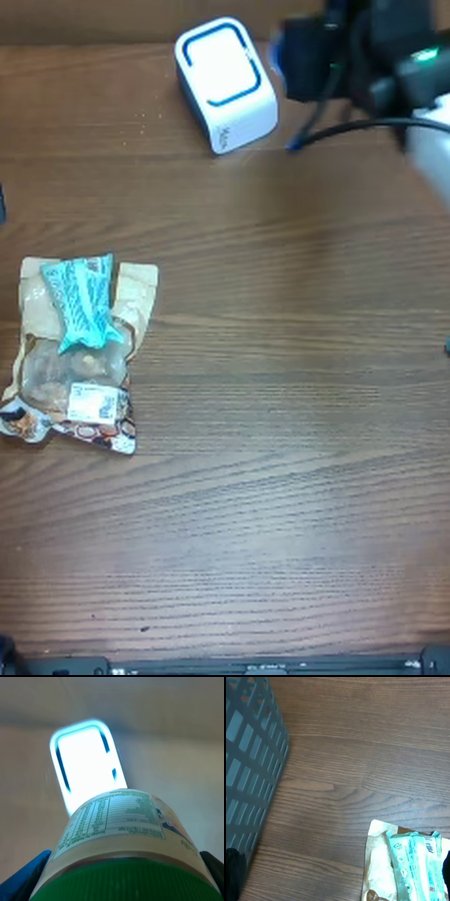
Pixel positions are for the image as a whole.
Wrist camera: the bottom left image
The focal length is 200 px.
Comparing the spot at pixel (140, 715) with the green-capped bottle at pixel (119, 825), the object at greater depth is the spot at pixel (140, 715).
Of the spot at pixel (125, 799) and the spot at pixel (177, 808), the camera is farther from the spot at pixel (177, 808).
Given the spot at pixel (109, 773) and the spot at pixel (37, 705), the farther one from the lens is the spot at pixel (37, 705).
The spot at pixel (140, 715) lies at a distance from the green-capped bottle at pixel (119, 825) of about 10.3 inches.
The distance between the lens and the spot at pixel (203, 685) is 8.8 inches.
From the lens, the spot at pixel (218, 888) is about 2.6 inches away.
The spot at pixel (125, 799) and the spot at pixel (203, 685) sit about 8.0 inches from each other.
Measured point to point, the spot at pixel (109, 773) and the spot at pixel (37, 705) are 7.7 inches apart.
